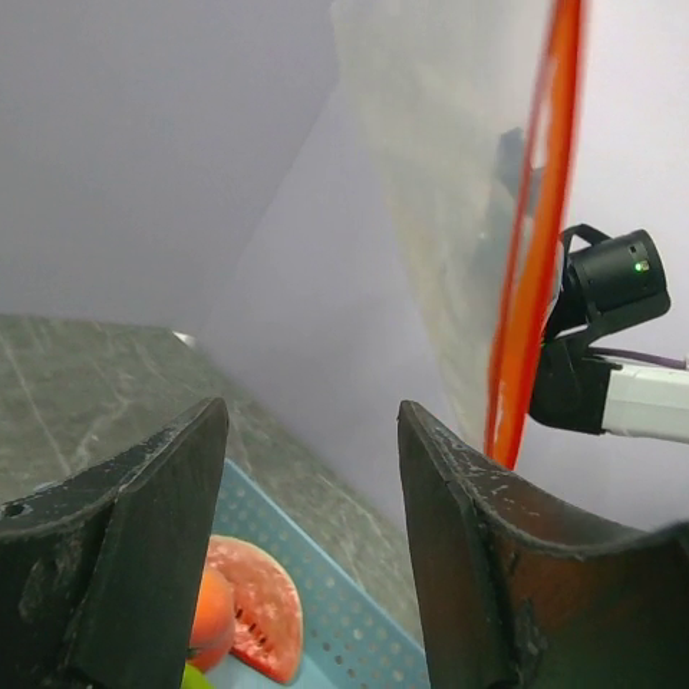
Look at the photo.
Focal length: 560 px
finger-to-tray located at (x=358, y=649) gap:
39.8cm
finger-to-orange ball gap:
29.9cm
